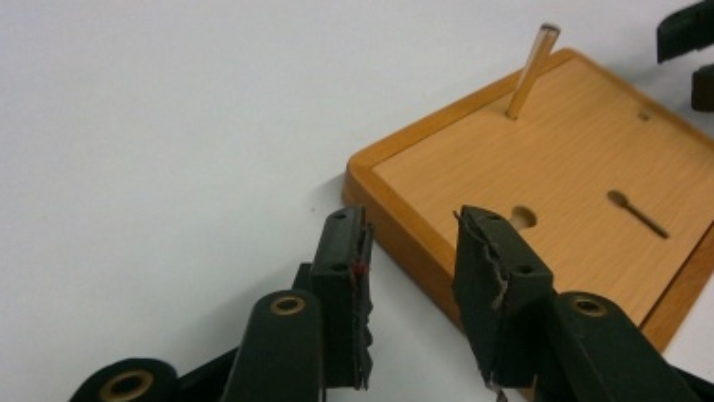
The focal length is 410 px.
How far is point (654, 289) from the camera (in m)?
0.144
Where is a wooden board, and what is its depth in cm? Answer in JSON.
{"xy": [593, 143], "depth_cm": 18.6}
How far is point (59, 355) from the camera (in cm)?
12.0
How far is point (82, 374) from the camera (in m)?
0.118
